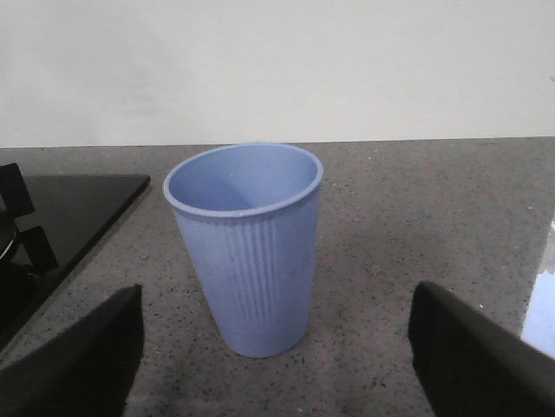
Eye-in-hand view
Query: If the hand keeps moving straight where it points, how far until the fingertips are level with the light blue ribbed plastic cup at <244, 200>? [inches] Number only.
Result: 5.9
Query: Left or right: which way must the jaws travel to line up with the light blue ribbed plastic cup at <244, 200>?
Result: left
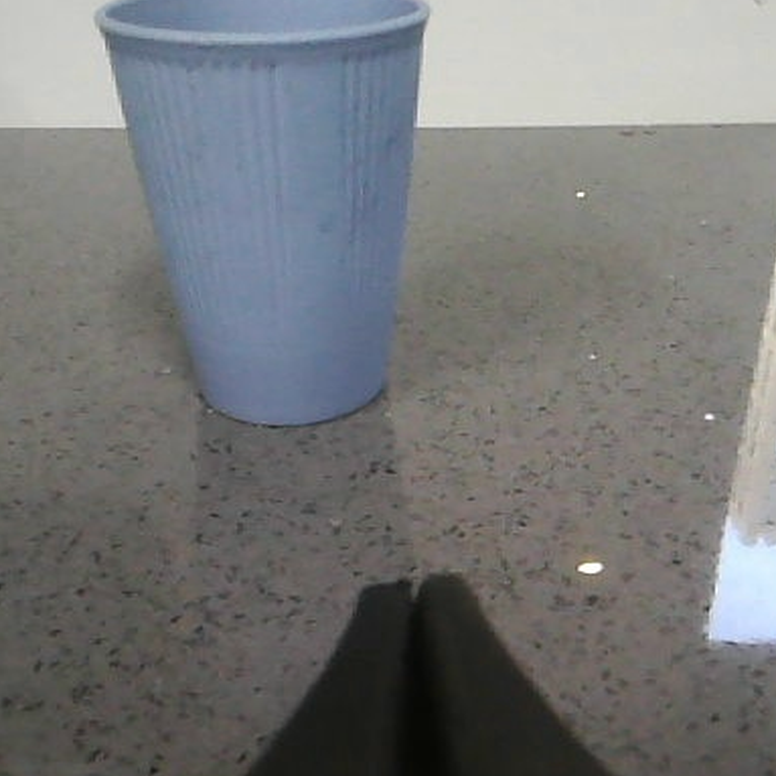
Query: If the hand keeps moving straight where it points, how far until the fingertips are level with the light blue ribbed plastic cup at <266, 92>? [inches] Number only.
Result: 5.2
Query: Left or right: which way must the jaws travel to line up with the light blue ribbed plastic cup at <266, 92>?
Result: left
